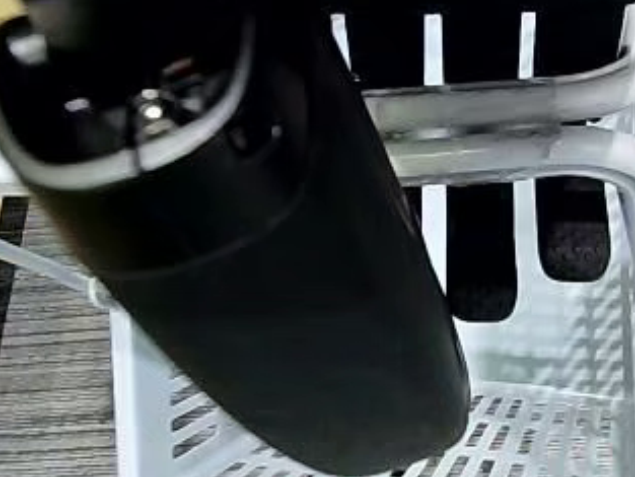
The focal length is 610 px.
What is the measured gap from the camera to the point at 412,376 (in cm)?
9.5

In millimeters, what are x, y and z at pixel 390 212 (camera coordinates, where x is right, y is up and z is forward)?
(9, 3, 77)

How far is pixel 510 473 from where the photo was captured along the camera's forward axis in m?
0.36

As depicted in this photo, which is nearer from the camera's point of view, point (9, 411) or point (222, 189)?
point (222, 189)

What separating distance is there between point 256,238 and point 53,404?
0.76 meters

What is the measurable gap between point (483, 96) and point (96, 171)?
2.35 inches

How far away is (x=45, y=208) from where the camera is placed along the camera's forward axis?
0.219 ft

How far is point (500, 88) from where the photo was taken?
9.4 centimetres

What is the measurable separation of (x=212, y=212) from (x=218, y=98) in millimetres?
12

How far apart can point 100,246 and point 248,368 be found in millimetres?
28

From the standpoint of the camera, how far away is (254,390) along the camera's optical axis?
0.299 ft

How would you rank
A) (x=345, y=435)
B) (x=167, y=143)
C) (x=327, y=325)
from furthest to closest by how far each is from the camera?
(x=345, y=435)
(x=327, y=325)
(x=167, y=143)

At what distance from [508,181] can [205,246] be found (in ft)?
0.20

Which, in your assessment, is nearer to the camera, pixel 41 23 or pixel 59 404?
pixel 41 23

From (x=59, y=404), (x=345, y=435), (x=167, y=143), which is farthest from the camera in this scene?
(x=59, y=404)

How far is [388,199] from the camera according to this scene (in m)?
0.08

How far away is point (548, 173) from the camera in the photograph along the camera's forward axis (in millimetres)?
99

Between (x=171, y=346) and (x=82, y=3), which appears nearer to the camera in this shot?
(x=82, y=3)

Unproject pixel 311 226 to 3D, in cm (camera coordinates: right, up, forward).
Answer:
(0.0, 0.1, 6.9)

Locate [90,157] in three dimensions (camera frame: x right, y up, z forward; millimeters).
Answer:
(-20, 8, 61)

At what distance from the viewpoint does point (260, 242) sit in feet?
0.22

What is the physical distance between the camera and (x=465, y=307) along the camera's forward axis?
131 mm

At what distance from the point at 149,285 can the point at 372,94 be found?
0.158ft
